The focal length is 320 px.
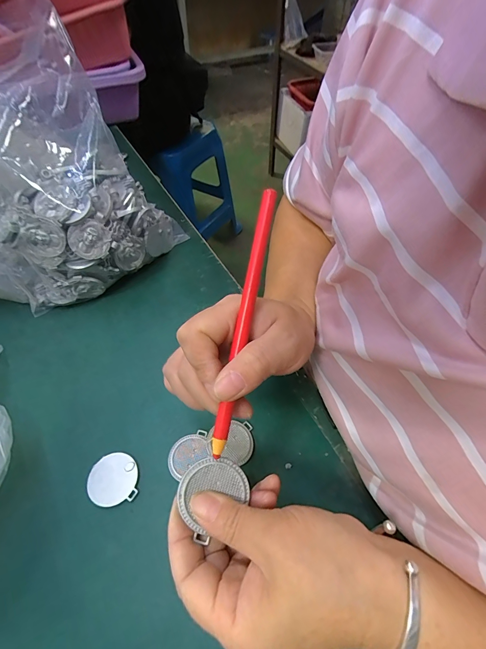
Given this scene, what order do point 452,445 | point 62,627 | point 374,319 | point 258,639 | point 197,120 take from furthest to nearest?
point 197,120
point 62,627
point 374,319
point 452,445
point 258,639

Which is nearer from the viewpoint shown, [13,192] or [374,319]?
[374,319]

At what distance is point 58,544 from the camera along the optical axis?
0.805 feet

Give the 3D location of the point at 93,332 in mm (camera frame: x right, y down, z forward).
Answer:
(-167, 9, 356)

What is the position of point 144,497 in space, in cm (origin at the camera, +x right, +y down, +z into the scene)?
(-8.1, 14.2, 26.2)

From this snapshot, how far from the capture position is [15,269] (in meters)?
0.40

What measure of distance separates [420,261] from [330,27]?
2.43 meters

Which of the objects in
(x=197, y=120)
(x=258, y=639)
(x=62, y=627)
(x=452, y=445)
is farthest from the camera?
(x=197, y=120)

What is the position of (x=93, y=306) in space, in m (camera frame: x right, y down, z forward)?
(-0.178, -0.022, 0.379)

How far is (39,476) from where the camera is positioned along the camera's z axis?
0.27 metres

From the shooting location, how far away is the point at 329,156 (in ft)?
0.72

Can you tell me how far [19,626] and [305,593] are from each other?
22.0cm

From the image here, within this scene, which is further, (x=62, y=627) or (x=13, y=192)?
(x=13, y=192)

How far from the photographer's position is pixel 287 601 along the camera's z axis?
0.14 m

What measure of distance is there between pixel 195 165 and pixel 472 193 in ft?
3.68

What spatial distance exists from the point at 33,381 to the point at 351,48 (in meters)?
0.38

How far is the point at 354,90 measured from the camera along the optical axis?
182 millimetres

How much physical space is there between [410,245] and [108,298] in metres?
0.34

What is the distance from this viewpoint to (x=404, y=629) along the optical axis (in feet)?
0.44

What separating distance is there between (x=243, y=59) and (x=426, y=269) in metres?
2.46

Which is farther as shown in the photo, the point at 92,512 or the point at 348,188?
the point at 92,512

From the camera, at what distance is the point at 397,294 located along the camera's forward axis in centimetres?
17.0

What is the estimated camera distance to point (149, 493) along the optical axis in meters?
0.26
